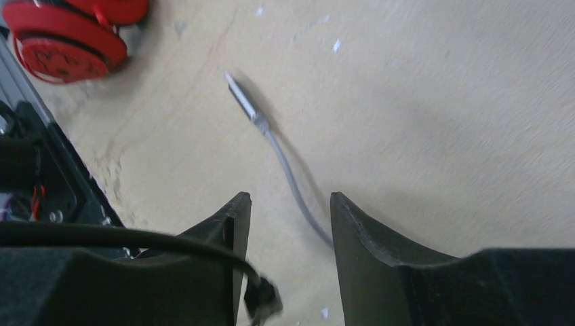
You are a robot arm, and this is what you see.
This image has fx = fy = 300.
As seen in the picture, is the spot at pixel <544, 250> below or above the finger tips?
below
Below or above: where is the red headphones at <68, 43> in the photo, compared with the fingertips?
above
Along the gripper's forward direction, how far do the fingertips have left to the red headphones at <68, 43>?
140 mm
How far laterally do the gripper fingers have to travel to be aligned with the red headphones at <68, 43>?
177 mm left
